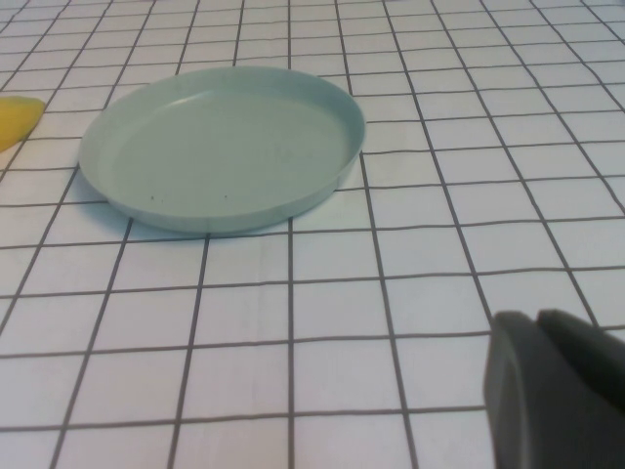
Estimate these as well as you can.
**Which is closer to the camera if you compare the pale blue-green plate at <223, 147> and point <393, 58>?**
The closer one is the pale blue-green plate at <223, 147>.

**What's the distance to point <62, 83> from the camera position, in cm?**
Maybe 51.1 cm.

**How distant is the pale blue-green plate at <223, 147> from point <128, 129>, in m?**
0.072 m

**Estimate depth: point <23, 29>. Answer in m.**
About 0.599 m.

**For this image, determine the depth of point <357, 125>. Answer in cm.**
Maybe 42.5 cm.

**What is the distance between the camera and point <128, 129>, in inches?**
It's about 17.2 in away.

